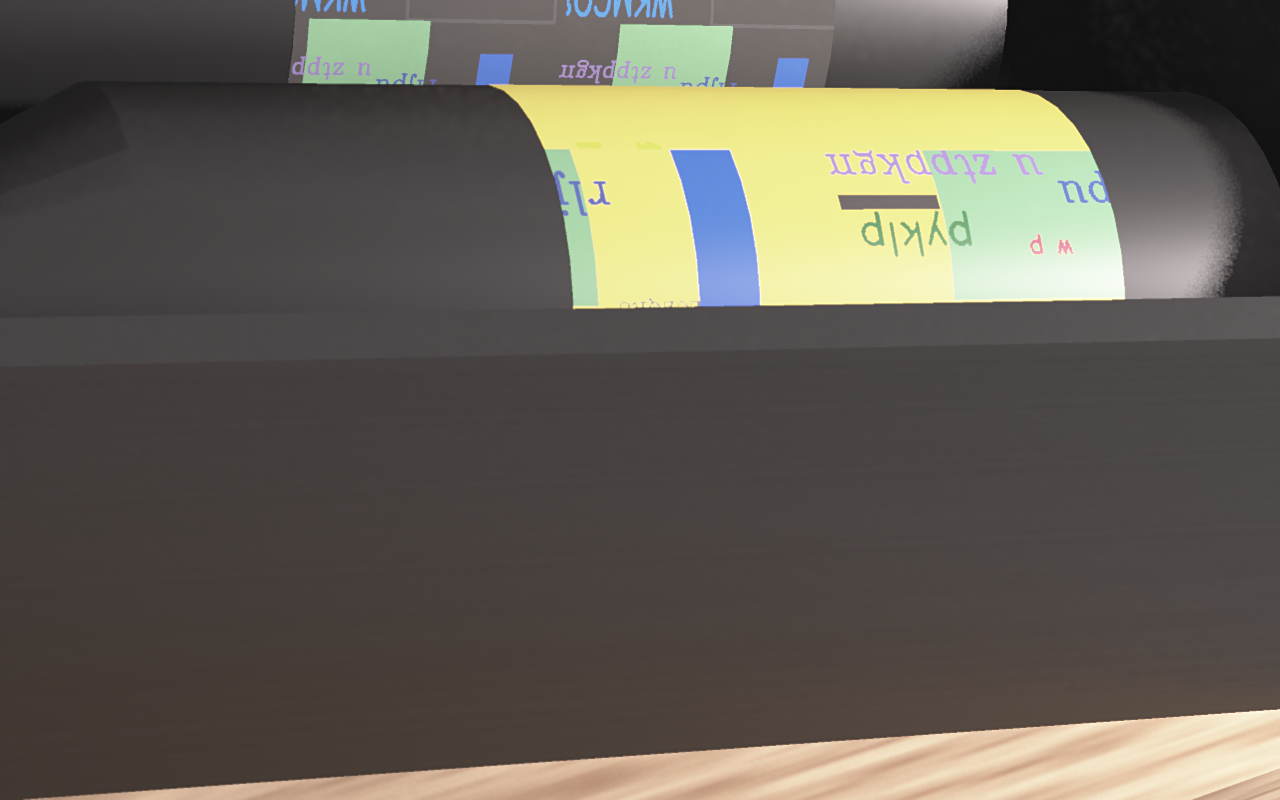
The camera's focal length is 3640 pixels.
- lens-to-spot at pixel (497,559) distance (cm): 62.9
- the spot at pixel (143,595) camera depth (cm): 60.8
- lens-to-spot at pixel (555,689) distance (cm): 66.8
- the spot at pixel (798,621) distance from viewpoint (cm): 67.3
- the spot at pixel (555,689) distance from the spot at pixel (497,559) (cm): 4.7
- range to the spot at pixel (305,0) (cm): 69.2
